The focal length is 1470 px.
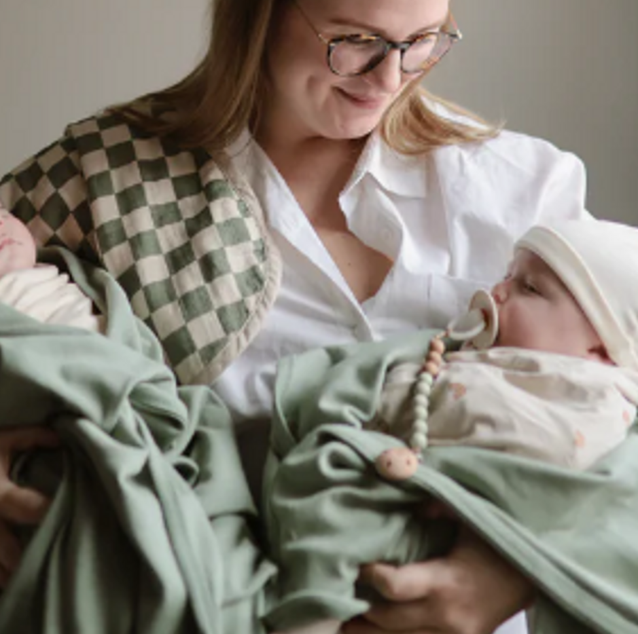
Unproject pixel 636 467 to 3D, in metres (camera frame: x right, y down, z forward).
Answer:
(0.30, 0.14, 1.39)

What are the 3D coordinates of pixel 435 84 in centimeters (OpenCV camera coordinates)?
(21, -42, 263)

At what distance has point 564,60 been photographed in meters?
2.60

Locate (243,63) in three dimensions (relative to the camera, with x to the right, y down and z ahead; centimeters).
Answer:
(-8, -28, 163)

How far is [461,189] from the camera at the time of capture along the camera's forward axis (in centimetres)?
167

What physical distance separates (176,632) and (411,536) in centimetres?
24

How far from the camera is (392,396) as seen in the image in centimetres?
144

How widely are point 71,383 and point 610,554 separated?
516 millimetres

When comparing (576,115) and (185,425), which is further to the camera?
(576,115)

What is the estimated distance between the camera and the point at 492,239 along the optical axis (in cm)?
166

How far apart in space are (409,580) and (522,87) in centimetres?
147

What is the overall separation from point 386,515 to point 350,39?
1.66 feet

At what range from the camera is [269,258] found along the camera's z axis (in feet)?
5.39

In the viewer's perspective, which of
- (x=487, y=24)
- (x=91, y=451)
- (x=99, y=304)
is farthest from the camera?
(x=487, y=24)

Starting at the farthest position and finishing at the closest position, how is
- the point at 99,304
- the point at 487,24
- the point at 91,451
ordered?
the point at 487,24 > the point at 99,304 > the point at 91,451

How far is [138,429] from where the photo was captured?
137 centimetres

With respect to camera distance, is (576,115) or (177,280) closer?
(177,280)

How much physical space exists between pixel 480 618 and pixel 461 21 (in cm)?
147

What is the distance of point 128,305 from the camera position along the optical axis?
1.54m

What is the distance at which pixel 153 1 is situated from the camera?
105 inches

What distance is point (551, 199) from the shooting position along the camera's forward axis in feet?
5.54

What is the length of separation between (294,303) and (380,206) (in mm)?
149
